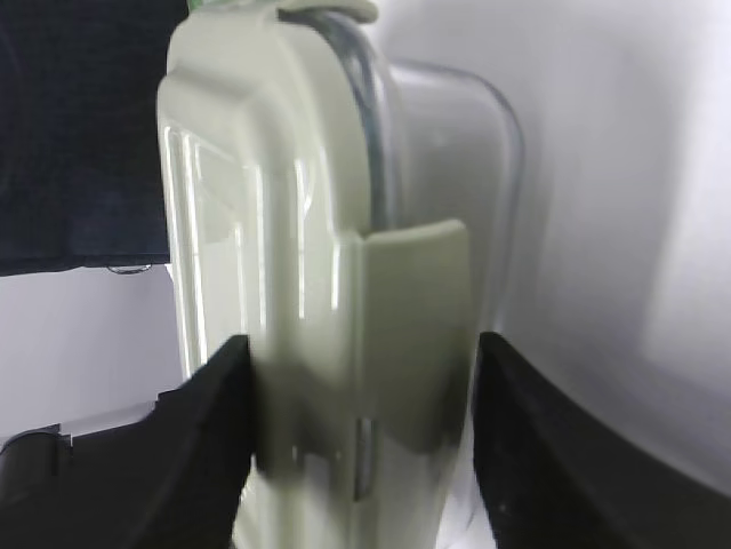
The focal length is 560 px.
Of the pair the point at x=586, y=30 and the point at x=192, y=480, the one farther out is the point at x=586, y=30.
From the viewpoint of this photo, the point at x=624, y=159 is ten centimetres away.
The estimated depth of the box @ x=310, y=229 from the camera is nine centimetres.
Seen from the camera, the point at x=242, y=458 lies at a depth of ten centimetres.
